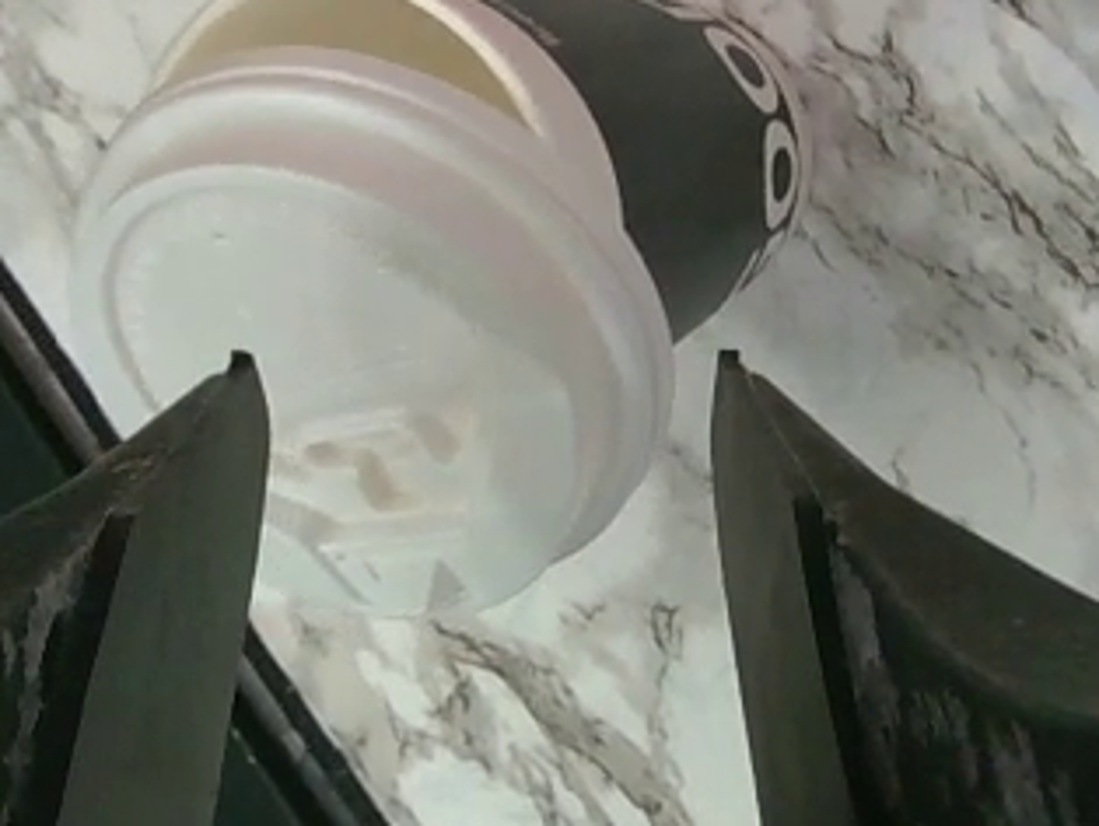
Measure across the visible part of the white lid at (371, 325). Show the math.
Real span ≈ 8.2 cm
Opposite edges: (162, 91), (572, 550)
Apparent span = √((572 − 162)² + (550 − 91)²) = 615 px
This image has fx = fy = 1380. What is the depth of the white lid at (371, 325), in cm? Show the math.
Depth = focal length × real span ÷ apparent span = 1380 × 8.2 ÷ 615 = 18.4 cm
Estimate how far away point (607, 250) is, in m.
0.176
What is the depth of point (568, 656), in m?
0.336
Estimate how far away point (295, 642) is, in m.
0.391
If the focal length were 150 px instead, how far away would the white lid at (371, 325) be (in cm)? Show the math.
Depth = focal length × real span ÷ apparent span = 150 × 8.2 ÷ 615 = 2.0 cm
